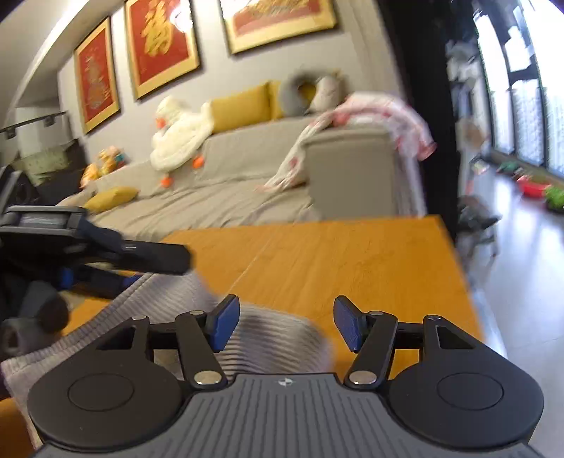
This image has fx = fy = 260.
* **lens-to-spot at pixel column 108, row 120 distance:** 1.8 m
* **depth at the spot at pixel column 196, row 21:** 1.3 m
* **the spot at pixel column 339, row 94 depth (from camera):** 1.1 m
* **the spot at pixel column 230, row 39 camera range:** 1.3 m
